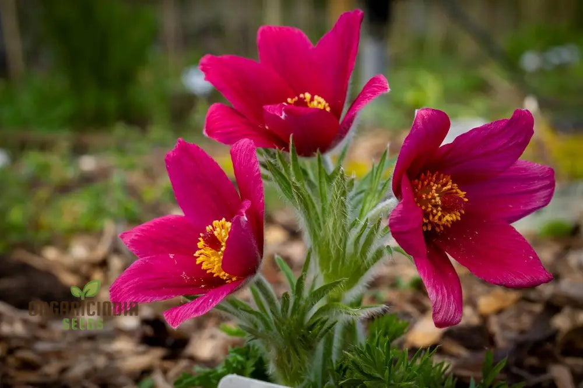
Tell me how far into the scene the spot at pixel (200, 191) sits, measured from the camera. 29.0 centimetres
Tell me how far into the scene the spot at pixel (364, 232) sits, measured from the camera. 28.2 centimetres
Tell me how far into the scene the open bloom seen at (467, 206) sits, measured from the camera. 28.2 centimetres
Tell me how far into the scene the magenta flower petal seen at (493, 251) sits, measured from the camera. 27.5 centimetres
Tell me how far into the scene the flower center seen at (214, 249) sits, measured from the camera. 28.6 centimetres
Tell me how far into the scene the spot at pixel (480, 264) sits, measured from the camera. 27.2 centimetres
